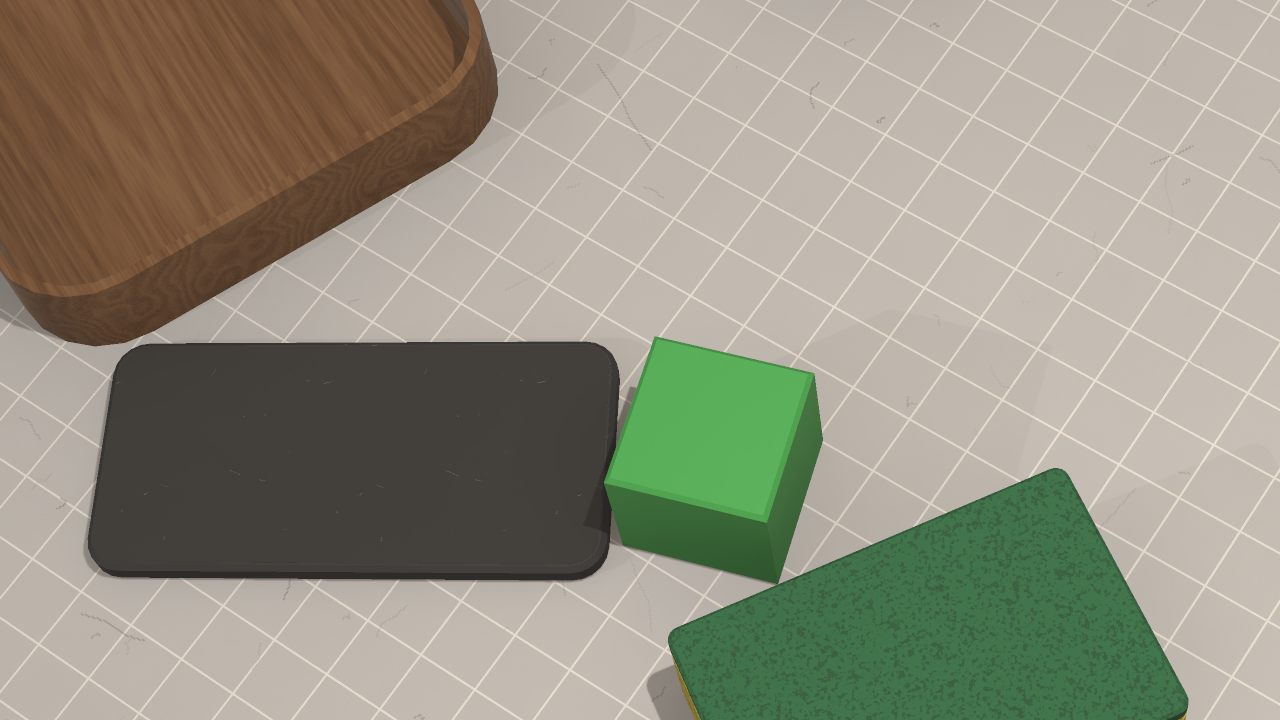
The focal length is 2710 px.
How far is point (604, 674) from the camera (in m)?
0.725
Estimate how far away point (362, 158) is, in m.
0.779
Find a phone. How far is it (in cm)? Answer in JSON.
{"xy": [357, 461], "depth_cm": 75.4}
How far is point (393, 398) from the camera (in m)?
0.761
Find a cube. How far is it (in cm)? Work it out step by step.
Pixel: (715, 459)
Edge pixels: (688, 561), (739, 356)
Span in pixels = √((739 - 688)² + (561 - 356)²) = 211 px
True span ≈ 6.0 cm
Depth = focal length · true span / span in pixels = 2710 · 6.0 / 211 = 77.1 cm
